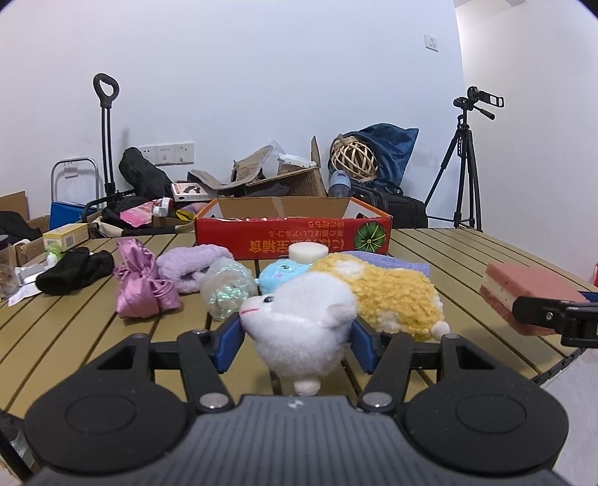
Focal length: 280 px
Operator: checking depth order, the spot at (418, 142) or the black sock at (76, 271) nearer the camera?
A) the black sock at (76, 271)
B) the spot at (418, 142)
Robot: A) the black sock at (76, 271)
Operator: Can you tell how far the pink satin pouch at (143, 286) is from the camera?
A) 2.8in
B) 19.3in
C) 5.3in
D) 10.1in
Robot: D) 10.1in
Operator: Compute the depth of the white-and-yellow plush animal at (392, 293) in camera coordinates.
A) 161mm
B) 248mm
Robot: A) 161mm
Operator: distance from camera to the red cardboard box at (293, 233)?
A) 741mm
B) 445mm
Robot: B) 445mm
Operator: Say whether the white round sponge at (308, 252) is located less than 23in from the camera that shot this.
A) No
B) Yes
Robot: B) Yes
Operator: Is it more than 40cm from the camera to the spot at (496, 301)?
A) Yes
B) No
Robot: B) No
